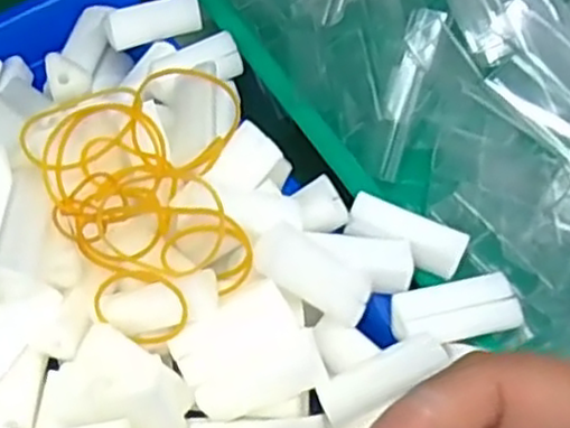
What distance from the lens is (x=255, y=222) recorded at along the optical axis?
287 millimetres

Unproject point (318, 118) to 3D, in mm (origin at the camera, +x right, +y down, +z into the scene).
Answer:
(15, -43, 346)

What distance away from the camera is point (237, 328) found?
0.899 feet

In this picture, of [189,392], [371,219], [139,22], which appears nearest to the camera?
[189,392]

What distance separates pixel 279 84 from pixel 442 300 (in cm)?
12.4

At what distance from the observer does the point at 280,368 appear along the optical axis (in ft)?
0.903

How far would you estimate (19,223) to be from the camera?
0.257m

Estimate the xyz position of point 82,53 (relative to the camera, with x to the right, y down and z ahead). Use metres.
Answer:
(-0.096, -0.077, 0.351)

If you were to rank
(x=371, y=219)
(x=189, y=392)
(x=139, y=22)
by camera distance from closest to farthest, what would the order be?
(x=189, y=392) → (x=371, y=219) → (x=139, y=22)

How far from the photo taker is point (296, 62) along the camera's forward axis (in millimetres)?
357

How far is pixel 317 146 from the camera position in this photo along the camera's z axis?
0.339 meters

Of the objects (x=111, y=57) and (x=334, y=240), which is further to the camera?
(x=111, y=57)

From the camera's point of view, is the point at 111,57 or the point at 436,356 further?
the point at 111,57

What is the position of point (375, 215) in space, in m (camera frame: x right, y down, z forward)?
(0.035, 0.000, 0.310)

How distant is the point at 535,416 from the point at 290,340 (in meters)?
0.109

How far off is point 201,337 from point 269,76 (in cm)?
13.7

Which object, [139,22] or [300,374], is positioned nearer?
[300,374]

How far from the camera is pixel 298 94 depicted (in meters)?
0.349

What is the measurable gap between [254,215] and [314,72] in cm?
9.8

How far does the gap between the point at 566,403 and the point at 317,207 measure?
0.138m

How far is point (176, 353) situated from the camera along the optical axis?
27.3cm

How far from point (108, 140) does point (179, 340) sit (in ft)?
0.260

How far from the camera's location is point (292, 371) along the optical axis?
0.276 metres
